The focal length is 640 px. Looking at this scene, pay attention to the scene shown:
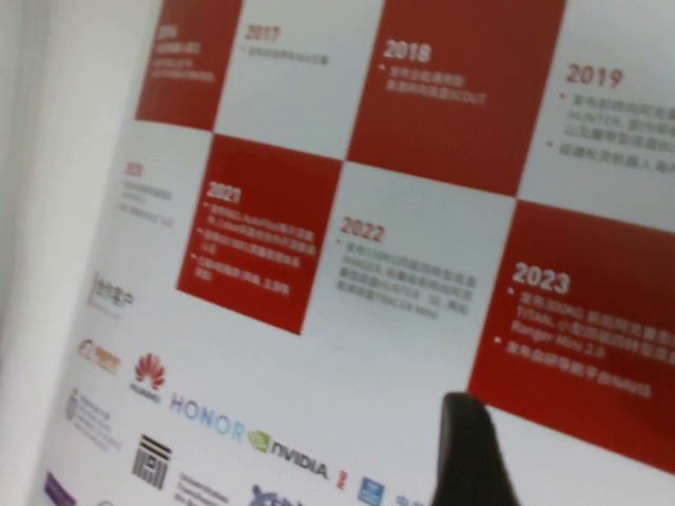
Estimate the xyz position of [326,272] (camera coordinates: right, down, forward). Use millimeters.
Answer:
(-2, 1, 154)

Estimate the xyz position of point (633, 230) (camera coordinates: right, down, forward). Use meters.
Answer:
(0.058, -0.007, 0.126)

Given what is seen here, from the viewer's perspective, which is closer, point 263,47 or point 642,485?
point 642,485

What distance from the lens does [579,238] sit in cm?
13.0

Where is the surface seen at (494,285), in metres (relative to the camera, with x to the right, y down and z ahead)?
(0.034, 0.004, 0.137)

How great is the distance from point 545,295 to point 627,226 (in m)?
0.020

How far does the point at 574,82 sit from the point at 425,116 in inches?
1.25

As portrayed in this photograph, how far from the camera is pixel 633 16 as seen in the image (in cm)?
12.9

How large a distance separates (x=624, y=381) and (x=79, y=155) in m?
0.187

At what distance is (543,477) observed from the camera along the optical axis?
130 millimetres

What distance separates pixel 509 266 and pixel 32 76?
0.204 metres

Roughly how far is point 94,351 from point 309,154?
9.1 cm

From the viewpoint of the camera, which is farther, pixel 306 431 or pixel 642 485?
pixel 306 431

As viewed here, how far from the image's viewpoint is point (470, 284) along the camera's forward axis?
139mm

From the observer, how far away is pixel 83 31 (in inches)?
9.18

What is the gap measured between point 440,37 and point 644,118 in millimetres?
48

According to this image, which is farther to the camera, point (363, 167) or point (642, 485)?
point (363, 167)

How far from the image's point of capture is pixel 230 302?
0.166 m

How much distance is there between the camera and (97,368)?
0.189 m

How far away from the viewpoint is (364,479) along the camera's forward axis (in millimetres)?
147

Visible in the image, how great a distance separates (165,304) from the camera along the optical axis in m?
0.177
